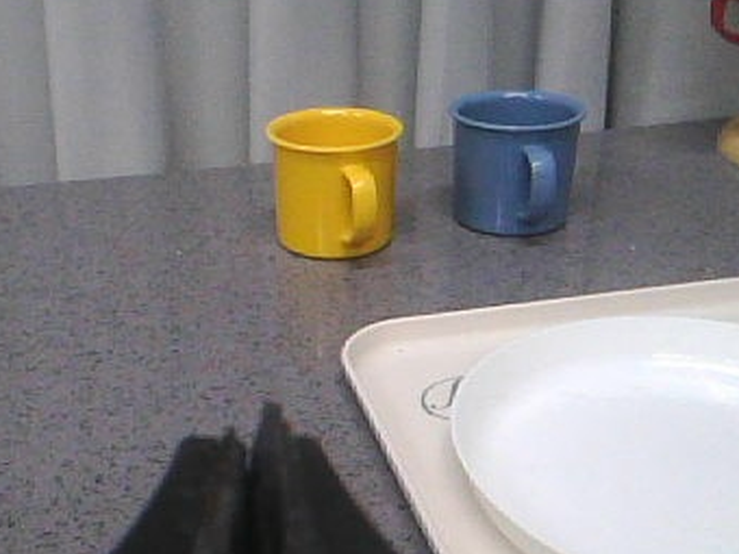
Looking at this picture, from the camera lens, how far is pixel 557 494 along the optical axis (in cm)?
39.7

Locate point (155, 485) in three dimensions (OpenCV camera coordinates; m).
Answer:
(-0.081, 0.079, 0.397)

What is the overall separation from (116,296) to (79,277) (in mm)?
36

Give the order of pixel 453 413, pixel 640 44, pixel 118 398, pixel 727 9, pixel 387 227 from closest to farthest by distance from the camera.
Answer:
pixel 453 413
pixel 118 398
pixel 387 227
pixel 727 9
pixel 640 44

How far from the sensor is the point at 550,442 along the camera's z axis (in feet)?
1.402

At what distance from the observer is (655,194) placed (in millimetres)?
684

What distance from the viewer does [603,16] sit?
0.775 meters

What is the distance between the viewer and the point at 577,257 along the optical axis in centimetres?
59.8

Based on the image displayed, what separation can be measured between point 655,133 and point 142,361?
0.462 metres

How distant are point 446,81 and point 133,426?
0.411 metres

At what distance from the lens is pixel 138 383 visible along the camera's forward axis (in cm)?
46.8

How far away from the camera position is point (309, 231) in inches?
23.21

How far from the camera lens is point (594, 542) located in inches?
14.69

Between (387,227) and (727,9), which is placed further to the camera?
(727,9)

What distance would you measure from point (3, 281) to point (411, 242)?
230 mm

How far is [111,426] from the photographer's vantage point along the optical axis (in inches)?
17.11

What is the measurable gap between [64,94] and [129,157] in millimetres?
61

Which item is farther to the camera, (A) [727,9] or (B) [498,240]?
(A) [727,9]

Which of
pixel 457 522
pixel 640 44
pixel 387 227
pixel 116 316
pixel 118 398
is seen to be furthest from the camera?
pixel 640 44

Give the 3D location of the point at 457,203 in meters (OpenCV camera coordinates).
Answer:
(0.052, -0.044, 0.643)

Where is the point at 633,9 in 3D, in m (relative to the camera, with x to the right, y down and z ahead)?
(0.187, -0.192, 0.792)

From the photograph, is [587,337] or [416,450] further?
[587,337]

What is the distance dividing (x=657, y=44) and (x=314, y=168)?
0.351m
